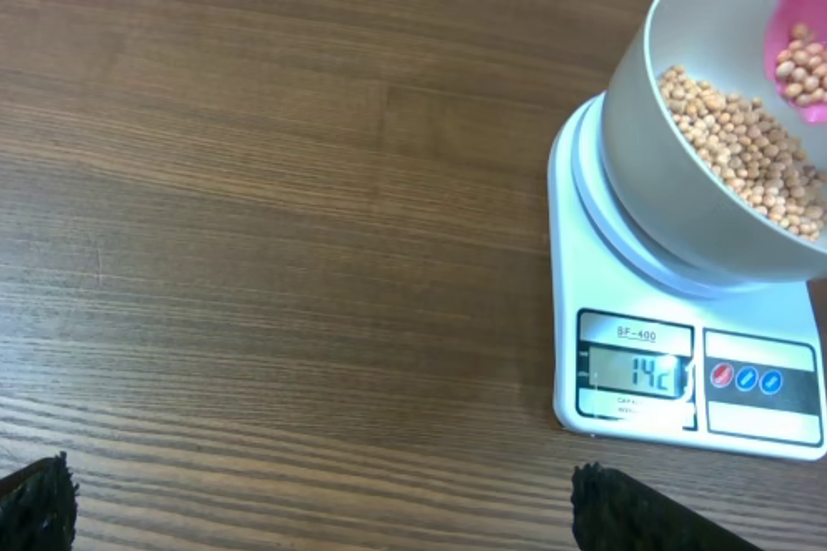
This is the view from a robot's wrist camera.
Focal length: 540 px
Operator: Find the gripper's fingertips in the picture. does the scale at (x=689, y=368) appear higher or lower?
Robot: Higher.
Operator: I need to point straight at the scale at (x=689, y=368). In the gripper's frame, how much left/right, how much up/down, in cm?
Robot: right: 18.4 / down: 8.3
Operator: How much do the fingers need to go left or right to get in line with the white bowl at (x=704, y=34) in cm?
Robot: right: 20.5
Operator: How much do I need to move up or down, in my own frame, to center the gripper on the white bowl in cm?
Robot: up: 7.5
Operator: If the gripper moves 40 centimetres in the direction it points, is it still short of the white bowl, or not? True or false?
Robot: False.
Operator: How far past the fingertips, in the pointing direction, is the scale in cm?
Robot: 16.5
